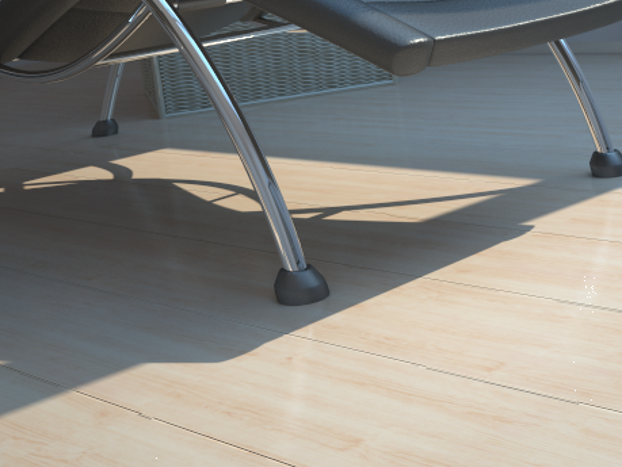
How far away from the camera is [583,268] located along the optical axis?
1.66 m

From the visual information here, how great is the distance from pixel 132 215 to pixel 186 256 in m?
0.39

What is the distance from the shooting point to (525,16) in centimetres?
174

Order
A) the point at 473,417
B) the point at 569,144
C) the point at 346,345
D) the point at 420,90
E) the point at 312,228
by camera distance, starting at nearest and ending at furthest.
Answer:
the point at 473,417 → the point at 346,345 → the point at 312,228 → the point at 569,144 → the point at 420,90

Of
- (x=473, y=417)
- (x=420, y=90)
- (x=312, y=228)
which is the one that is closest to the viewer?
(x=473, y=417)

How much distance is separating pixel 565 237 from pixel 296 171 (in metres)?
0.90

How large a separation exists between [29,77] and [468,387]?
1.24 meters

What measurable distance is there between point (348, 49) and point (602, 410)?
2.11ft

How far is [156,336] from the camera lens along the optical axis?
1643 mm

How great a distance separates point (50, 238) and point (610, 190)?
1.02m

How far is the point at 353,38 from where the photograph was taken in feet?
5.25

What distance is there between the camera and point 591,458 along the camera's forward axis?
3.63 ft

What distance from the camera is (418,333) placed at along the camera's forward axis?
1502 millimetres

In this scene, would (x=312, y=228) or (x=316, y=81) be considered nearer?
(x=312, y=228)

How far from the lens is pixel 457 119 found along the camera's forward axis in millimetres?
2971

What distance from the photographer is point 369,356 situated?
145 centimetres

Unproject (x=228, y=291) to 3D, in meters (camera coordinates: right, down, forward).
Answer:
(-0.12, 0.08, 1.80)

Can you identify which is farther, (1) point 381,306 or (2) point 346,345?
(1) point 381,306

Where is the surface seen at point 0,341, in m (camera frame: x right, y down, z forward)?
(-0.42, 0.14, 1.72)

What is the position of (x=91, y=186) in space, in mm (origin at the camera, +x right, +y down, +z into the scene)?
(-481, -108, 2743)

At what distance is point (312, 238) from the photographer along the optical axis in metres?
2.02

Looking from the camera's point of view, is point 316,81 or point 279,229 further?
point 316,81

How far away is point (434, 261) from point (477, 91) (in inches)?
66.2
